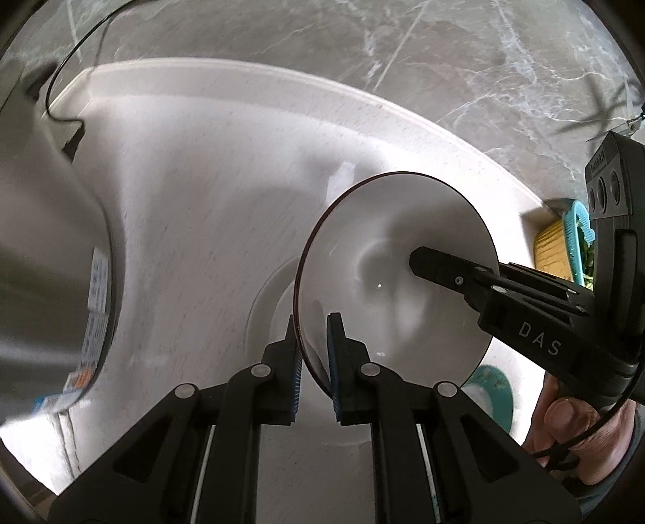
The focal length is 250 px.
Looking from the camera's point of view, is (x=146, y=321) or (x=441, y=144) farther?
(x=441, y=144)

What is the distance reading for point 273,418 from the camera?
0.219 feet

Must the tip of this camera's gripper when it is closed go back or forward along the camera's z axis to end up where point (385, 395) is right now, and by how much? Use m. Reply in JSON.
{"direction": "back", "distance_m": 0.064}

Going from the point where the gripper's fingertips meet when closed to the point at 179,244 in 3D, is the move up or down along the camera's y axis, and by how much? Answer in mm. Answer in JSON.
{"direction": "up", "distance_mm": 48}

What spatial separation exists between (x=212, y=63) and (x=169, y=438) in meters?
0.433

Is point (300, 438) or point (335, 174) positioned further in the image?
point (335, 174)

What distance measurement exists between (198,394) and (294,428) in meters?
0.179

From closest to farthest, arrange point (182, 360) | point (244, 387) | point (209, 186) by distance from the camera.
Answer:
point (244, 387) → point (182, 360) → point (209, 186)

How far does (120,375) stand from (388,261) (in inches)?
10.50

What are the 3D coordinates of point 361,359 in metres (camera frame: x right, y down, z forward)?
(0.018, 0.040, 0.091)

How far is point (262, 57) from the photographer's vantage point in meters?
0.270

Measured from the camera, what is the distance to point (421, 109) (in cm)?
33.0

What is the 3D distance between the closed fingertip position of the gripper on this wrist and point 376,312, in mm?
52

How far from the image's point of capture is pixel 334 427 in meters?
0.206

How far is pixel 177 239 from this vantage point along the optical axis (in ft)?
0.706

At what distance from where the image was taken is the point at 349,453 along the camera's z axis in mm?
199

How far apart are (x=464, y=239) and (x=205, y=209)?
0.233 meters

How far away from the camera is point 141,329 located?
18.5 cm

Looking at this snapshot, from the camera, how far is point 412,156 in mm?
339

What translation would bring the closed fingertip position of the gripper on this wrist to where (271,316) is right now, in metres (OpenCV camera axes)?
(-0.042, 0.019, 0.091)

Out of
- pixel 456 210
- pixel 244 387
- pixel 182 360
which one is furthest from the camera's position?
pixel 182 360

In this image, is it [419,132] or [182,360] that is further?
[419,132]

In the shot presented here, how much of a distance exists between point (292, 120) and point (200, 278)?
0.233 metres

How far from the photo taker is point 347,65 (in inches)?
10.88

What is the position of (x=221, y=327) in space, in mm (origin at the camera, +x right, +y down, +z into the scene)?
(-85, 62, 205)

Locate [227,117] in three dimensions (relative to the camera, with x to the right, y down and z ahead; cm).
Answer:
(-11.7, -18.4, 27.2)

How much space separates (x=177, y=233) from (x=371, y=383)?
0.221 m
